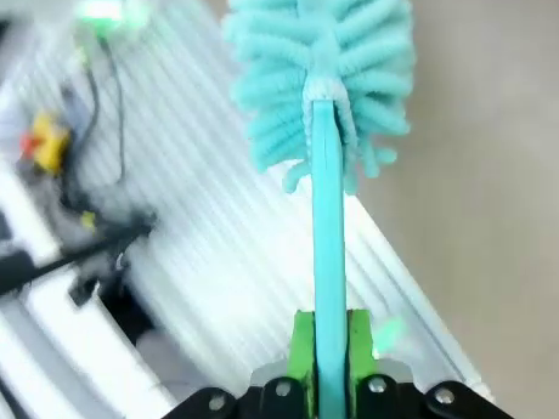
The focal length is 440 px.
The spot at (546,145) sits 35.3 cm from the camera.
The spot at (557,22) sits 31.9 cm from the camera.
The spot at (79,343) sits 76.4 cm from the camera.
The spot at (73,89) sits 72.5 cm from the camera.
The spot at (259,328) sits 71.3 cm from the camera.
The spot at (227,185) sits 66.2 cm from the camera.
